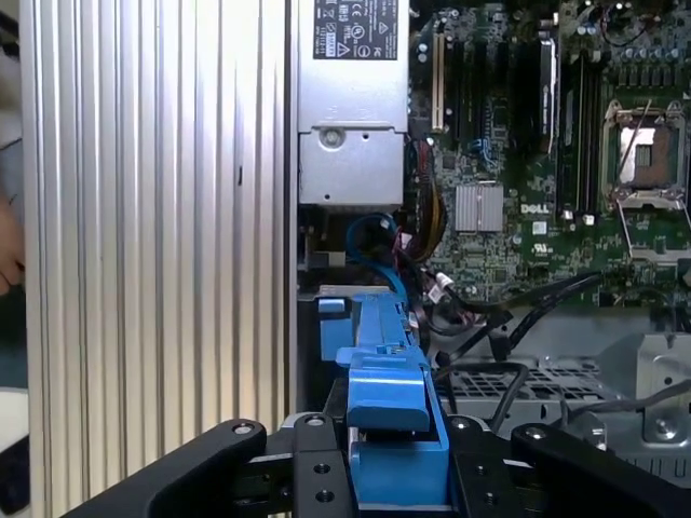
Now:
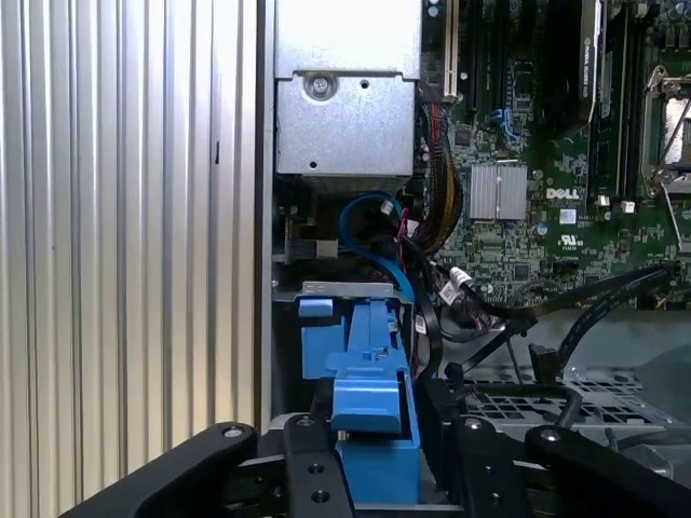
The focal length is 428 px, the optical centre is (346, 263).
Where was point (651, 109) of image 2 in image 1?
[608, 137]
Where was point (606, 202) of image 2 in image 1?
[569, 216]
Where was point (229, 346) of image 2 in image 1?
[252, 341]
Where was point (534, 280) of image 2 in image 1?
[512, 282]
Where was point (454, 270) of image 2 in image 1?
[439, 275]
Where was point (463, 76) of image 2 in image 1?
[448, 111]
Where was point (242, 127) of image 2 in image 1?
[262, 154]
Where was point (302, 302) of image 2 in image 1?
[321, 301]
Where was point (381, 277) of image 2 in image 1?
[381, 281]
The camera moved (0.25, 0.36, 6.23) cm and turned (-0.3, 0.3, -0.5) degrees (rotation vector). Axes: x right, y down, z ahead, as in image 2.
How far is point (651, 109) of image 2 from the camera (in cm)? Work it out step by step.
Same point in image 1: (608, 137)
Lens distortion: small
Corrected for the turn = (608, 137) rotated by (0.3, -0.3, 0.5) degrees = (606, 137)
Disparity in x = 606 - 651 = -45 px
Pixels from centre = 606 - 346 = 260 px
Depth = (focal length * move right - pixels from centre * move ahead) / disparity = (428 * 0.25 - 260 * 6.23) / (-45) = (107 - 1619.8) / (-45) = -1512.8 / (-45) = 33.6 cm
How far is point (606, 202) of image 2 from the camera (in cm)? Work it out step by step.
Same point in image 1: (569, 216)
Lens distortion: small
Corrected for the turn = (569, 216) rotated by (0.3, -0.3, 0.5) degrees = (567, 216)
Disparity in x = 567 - 606 = -39 px
Pixels from centre = 567 - 346 = 221 px
Depth = (focal length * move right - pixels from centre * move ahead) / disparity = (428 * 0.25 - 221 * 6.23) / (-39) = (107 - 1376.83) / (-39) = -1269.83 / (-39) = 32.6 cm
